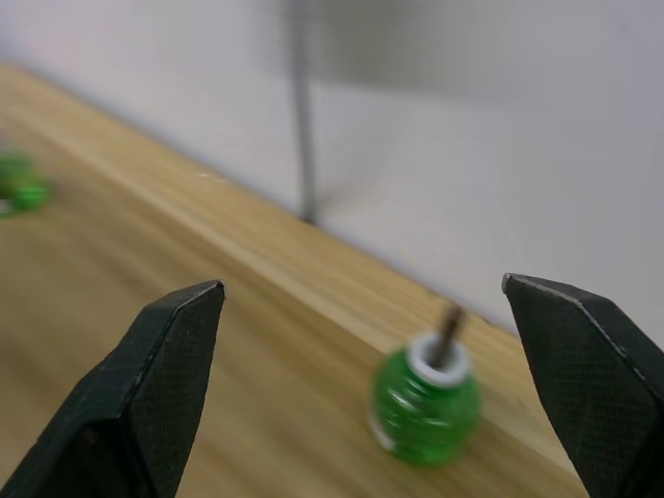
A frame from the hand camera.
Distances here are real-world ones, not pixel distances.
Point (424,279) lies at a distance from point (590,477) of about 203 mm.
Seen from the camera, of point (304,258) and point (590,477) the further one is point (304,258).
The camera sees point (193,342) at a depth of 80 mm.
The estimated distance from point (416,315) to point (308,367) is 73 mm.
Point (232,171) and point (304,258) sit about 127 mm from each other.
